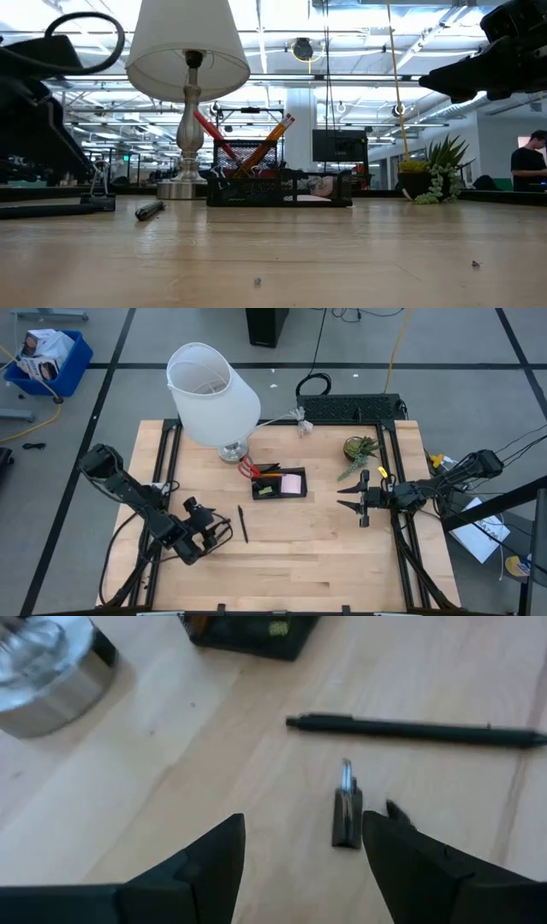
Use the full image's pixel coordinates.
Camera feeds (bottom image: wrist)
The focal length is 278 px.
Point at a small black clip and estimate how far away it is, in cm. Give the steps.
Position in the image: (346, 812)
Edge pixels: (334, 802), (363, 804)
Apparent size = √((363 - 334)² + (804 - 802)²) = 29 px
True size ≈ 1.5 cm
Depth = focal length · true size / apparent size = 278 · 1.5 / 29 = 14.4 cm
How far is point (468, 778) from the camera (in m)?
0.147
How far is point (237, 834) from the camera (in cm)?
9.1
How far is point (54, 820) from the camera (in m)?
0.192
